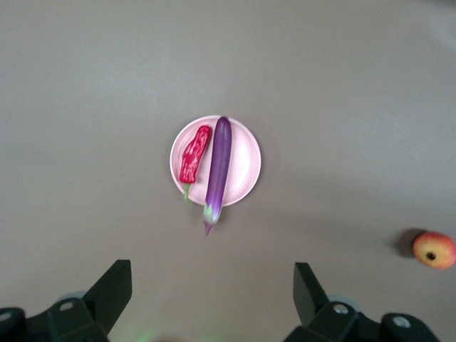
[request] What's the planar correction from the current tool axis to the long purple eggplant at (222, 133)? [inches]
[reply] left 0.2 inches, up 4.3 inches
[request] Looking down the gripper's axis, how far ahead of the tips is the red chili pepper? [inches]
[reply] 17.2 inches
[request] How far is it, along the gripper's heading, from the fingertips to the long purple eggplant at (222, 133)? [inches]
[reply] 16.3 inches
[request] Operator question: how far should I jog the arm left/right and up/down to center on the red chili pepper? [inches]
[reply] left 2.5 inches, up 3.0 inches
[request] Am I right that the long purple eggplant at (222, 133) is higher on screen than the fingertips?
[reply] yes
